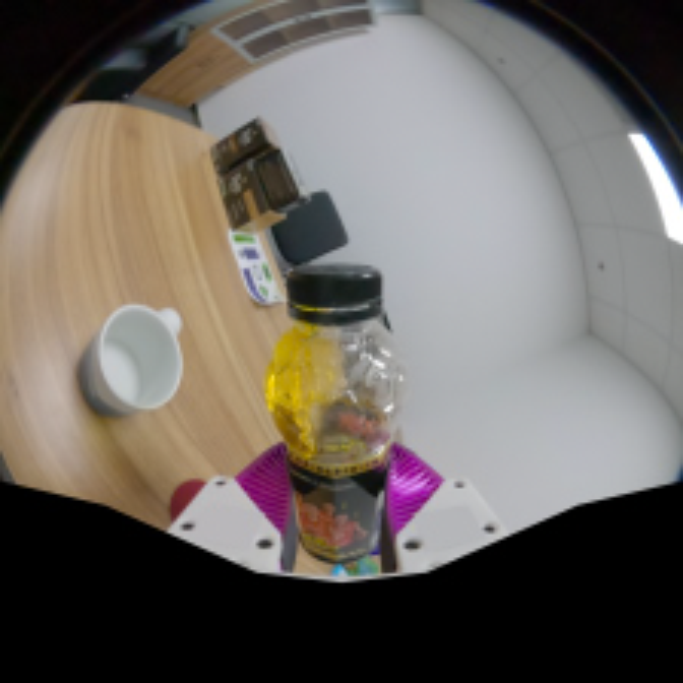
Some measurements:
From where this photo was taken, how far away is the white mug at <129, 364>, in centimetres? 21 centimetres
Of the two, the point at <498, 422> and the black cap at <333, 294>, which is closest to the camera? the black cap at <333, 294>
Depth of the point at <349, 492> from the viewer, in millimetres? 100 millimetres
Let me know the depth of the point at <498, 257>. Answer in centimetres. 158 centimetres
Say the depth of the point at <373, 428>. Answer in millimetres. 89 millimetres
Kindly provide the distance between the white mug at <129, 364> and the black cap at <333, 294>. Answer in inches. 10 inches
